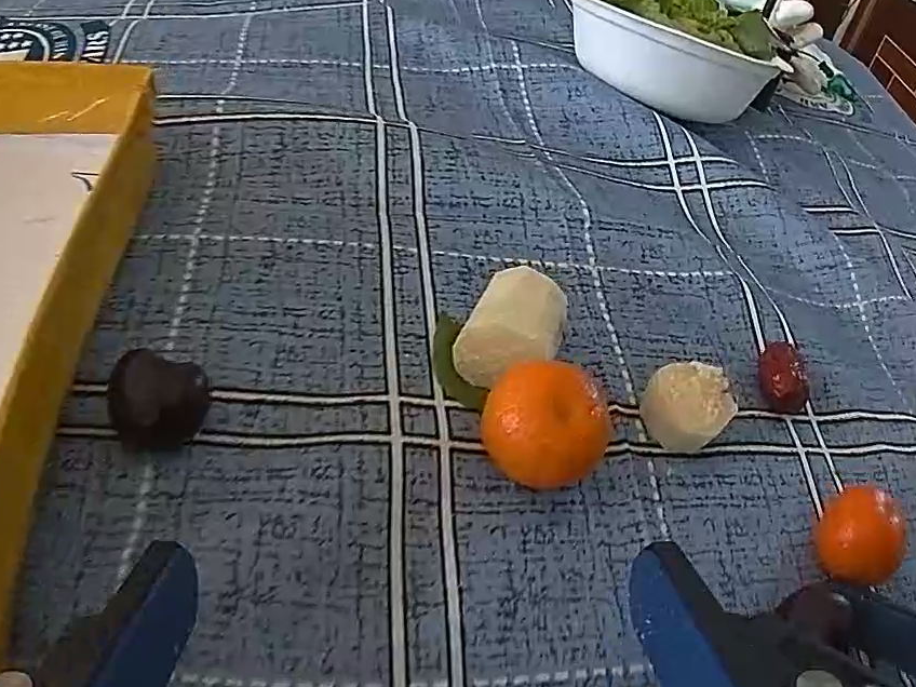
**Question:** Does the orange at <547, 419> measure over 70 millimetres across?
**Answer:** no

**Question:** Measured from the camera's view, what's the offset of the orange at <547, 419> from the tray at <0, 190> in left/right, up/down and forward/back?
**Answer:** right by 206 millimetres, down by 87 millimetres and back by 52 millimetres

